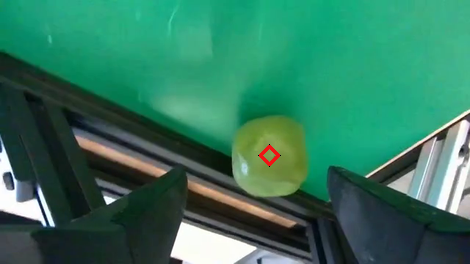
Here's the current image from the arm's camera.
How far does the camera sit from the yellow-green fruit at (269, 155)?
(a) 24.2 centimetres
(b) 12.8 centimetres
b
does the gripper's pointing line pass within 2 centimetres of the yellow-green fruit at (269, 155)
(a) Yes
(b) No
a
